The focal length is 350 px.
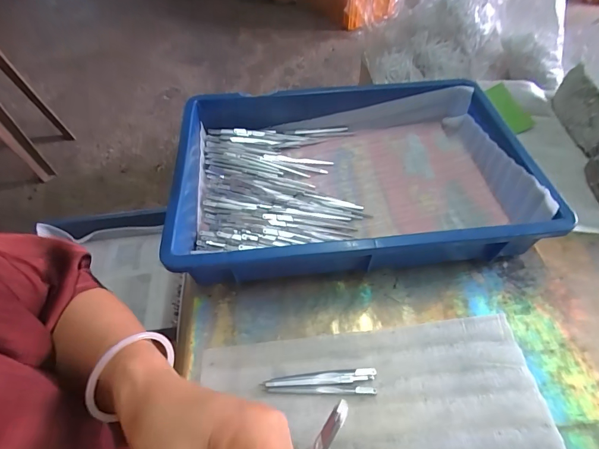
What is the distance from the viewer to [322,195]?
47.6 cm

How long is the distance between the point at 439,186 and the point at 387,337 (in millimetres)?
233

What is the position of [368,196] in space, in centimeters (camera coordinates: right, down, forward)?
(9.4, -3.8, 47.7)

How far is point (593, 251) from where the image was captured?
42.7cm

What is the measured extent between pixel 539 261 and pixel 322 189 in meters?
0.280

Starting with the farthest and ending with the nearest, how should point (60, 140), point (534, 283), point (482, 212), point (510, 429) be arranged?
point (60, 140) → point (482, 212) → point (534, 283) → point (510, 429)

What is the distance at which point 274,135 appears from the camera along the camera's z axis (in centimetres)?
54.0

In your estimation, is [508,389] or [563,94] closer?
[508,389]

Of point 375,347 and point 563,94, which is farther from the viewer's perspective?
point 563,94

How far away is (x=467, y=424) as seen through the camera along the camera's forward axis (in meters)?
0.313

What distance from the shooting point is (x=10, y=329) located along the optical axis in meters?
0.248

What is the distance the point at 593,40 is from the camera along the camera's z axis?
3.027 ft

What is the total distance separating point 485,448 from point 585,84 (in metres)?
0.530

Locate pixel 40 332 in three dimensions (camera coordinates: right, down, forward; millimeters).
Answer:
(-198, 83, 266)

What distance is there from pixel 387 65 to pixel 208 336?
3.019ft

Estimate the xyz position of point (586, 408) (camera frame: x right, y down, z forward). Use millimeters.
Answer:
(266, 171, 323)

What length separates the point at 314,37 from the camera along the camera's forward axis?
1.876 meters

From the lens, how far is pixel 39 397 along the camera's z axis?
214 millimetres

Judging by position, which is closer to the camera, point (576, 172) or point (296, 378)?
point (296, 378)

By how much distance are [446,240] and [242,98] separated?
0.337 metres

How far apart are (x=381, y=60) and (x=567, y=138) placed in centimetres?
61.9

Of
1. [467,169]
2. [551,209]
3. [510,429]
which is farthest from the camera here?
[467,169]

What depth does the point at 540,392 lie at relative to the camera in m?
0.332
